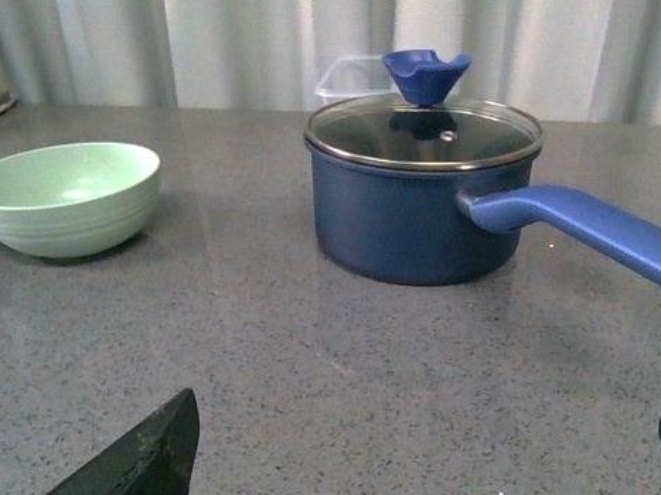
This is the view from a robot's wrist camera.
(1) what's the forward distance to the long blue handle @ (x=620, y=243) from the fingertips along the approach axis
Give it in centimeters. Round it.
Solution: 14cm
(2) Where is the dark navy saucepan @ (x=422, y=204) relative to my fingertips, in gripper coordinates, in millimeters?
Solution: Right by 22mm / down by 67mm / forward by 256mm
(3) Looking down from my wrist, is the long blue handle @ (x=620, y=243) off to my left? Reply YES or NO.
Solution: NO
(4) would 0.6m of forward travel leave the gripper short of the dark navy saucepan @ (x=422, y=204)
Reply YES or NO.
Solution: NO
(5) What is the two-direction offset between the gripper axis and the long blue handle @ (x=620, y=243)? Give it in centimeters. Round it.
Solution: Right by 10cm / down by 4cm
